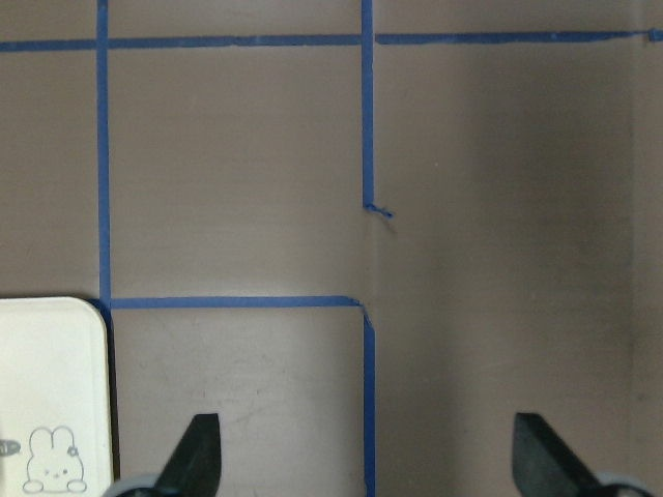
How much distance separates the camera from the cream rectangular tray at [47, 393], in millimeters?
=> Looks like 439 mm.
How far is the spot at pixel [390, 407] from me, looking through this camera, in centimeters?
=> Approximately 43.6 cm.
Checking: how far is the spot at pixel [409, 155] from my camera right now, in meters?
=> 0.432 m.
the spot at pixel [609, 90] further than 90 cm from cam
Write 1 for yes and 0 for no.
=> 0
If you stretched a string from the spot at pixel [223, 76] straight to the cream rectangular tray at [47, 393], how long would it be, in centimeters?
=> About 33.2 cm.
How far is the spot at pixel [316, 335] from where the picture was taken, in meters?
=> I'd estimate 0.436 m.
